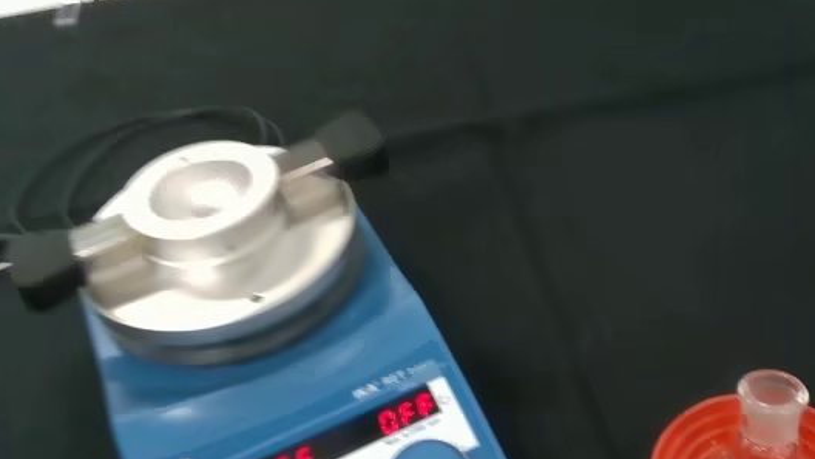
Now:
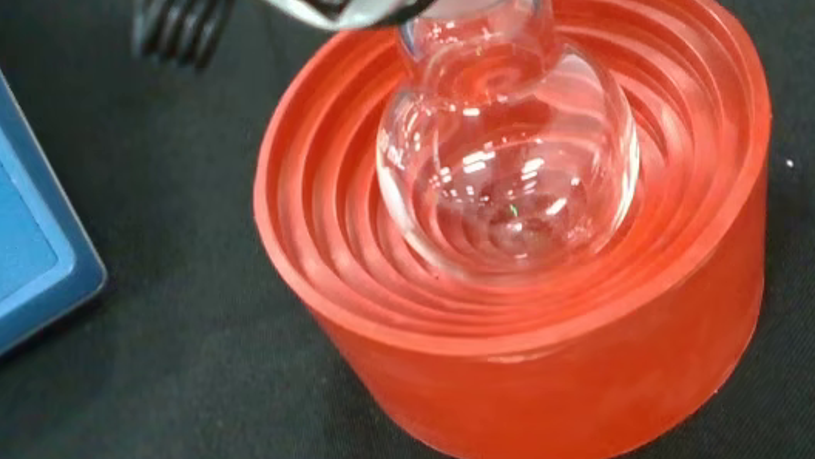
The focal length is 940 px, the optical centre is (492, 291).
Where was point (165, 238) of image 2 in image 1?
out of view
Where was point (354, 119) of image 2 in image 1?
out of view
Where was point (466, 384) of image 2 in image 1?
out of view
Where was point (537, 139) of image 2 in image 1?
out of view
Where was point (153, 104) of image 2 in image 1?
[522, 405]
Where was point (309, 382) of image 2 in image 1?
out of view
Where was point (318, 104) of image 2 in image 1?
[670, 452]
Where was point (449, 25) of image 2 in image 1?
[761, 449]
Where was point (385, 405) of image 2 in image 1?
out of view
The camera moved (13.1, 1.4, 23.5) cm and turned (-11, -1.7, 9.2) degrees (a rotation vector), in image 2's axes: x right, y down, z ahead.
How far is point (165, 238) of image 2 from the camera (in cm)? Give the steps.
Same point in image 1: out of view, so can't triangulate
Depth by eye ≈ 24.4 cm
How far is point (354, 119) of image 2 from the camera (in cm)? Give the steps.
Same point in image 1: out of view, so can't triangulate
Depth by eye ≈ 19.2 cm
